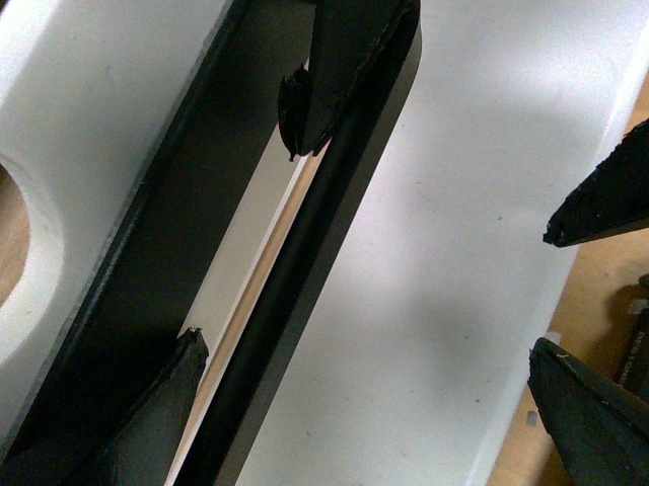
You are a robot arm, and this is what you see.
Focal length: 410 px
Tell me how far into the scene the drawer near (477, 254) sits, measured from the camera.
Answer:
219 millimeters.
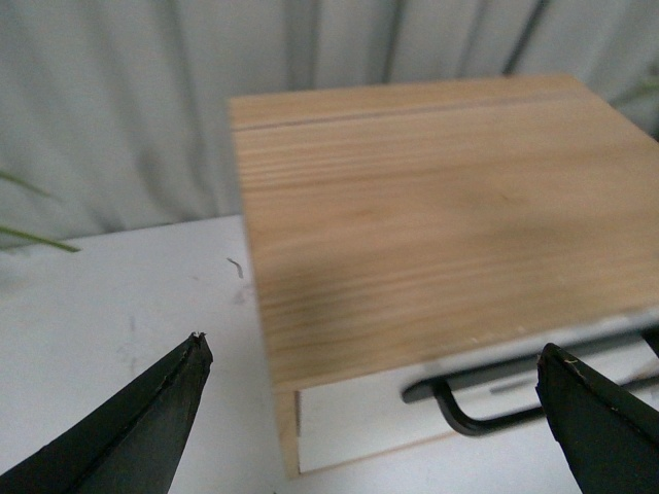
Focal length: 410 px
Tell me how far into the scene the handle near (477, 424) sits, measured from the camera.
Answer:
236 millimeters.
